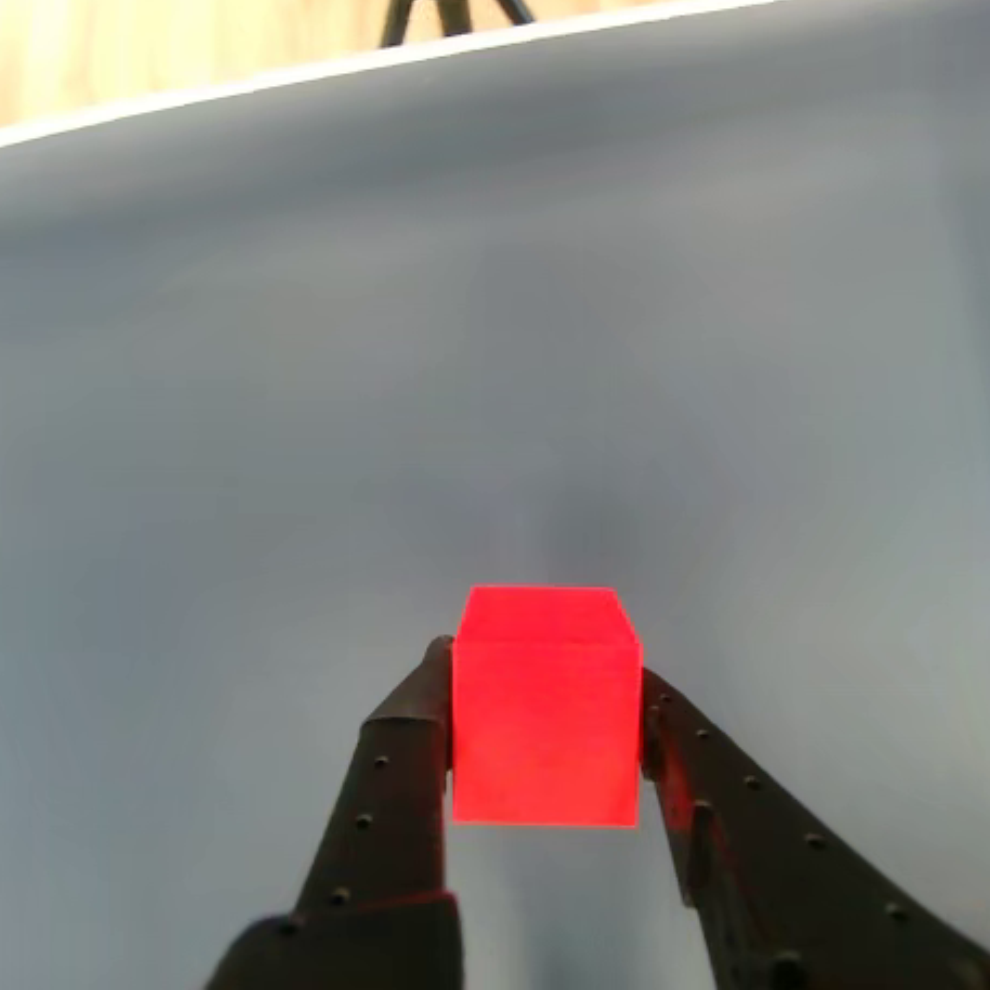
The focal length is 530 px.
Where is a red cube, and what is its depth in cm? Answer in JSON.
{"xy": [546, 702], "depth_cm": 10.4}
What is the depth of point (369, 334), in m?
0.212
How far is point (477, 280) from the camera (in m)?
0.209
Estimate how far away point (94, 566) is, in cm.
21.8
